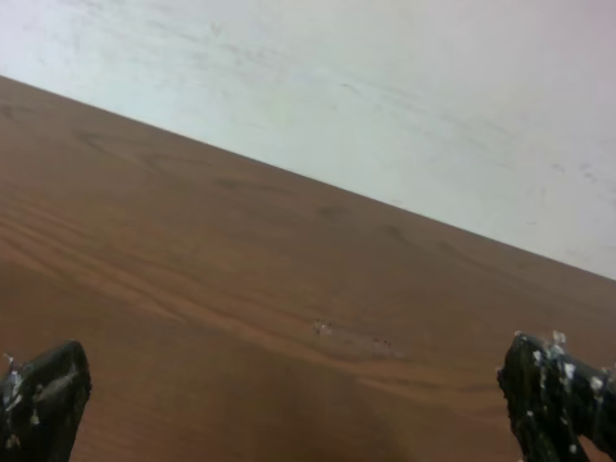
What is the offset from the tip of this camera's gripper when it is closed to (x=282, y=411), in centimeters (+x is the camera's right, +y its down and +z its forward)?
(-1.2, 8.8, 18.7)

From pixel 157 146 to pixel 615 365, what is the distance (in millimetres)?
597

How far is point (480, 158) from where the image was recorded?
0.585 metres

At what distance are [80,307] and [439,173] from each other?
0.487 metres

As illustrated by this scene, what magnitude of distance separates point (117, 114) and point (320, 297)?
43.7 centimetres

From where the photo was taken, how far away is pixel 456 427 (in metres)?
0.316

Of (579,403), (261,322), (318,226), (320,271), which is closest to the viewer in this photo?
(579,403)

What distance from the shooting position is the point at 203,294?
35.2 centimetres

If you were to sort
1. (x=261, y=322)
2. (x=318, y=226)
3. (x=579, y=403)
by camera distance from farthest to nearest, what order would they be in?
(x=318, y=226)
(x=261, y=322)
(x=579, y=403)

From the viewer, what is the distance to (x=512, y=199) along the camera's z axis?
0.608 meters

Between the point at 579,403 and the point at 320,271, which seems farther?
the point at 320,271

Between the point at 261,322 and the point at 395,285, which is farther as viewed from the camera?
the point at 395,285

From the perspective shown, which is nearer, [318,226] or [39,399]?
[39,399]

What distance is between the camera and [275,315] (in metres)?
0.358

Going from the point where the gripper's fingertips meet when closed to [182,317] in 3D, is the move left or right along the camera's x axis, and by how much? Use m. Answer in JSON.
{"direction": "left", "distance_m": 0.094}

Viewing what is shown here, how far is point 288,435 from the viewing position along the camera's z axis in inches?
10.55

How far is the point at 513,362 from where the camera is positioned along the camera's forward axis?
0.305 ft

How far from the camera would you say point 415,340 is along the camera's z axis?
38.4 cm

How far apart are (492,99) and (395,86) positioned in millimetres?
124

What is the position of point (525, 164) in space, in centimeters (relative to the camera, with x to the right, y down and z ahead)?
(29.6, -9.0, 58.1)

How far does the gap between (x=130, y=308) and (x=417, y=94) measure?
442 mm

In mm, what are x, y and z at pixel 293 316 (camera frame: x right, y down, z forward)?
(-13, 74, 363)

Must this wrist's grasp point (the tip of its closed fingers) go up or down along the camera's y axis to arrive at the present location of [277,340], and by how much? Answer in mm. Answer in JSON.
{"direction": "down", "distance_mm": 54}

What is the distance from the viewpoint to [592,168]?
1.879 ft

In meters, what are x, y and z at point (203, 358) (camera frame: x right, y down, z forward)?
(-0.076, 0.092, 0.297)

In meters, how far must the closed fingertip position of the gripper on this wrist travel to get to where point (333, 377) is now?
0.238

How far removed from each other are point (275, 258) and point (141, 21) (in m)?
0.391
